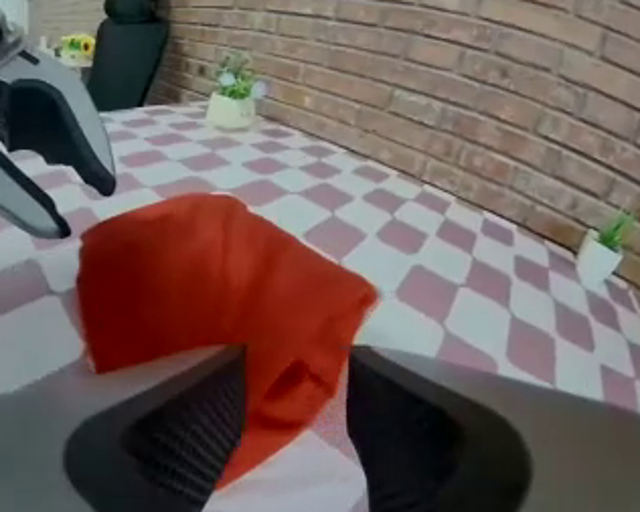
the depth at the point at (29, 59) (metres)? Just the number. 0.117
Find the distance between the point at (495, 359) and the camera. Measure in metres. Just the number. 0.295
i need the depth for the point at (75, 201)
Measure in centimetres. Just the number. 33.0
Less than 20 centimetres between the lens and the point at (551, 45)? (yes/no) no
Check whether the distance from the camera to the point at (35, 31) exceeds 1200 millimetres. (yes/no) yes
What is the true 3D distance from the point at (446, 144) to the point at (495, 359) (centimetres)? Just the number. 45.9
